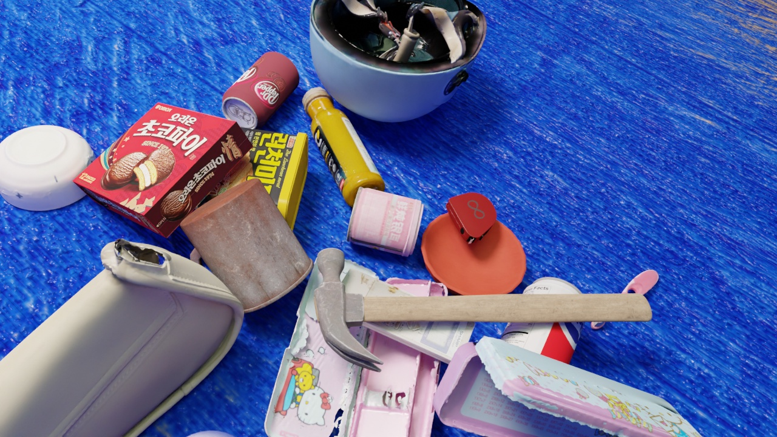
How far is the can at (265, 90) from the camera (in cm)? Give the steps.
Opposite edges: (287, 57), (229, 119)
Real size parallel to the image plane ~ 11.5 cm
Apparent size = sqrt((287 - 229)**2 + (119 - 57)**2) = 85 px
Focal length ~ 560 px
Distance from the camera = focal length * real size / apparent size = 560 * 11.5 / 85 = 75.8 cm
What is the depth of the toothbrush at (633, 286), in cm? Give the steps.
Opposite edges: (591, 326), (656, 271)
Real size parallel to the image plane ~ 10.1 cm
Apparent size = sqrt((656 - 591)**2 + (326 - 271)**2) = 85 px
Distance from the camera = focal length * real size / apparent size = 560 * 10.1 / 85 = 66.5 cm
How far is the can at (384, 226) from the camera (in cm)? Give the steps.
Opposite edges: (351, 213), (419, 230)
Real size parallel to the image plane ~ 8.0 cm
Apparent size = sqrt((419 - 351)**2 + (230 - 213)**2) = 70 px
Distance from the camera = focal length * real size / apparent size = 560 * 8.0 / 70 = 64.0 cm
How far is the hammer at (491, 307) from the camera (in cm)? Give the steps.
Opposite edges: (317, 267), (651, 318)
Real size parallel to the image plane ~ 32.5 cm
Apparent size = sqrt((651 - 317)**2 + (318 - 267)**2) = 338 px
Distance from the camera = focal length * real size / apparent size = 560 * 32.5 / 338 = 53.8 cm
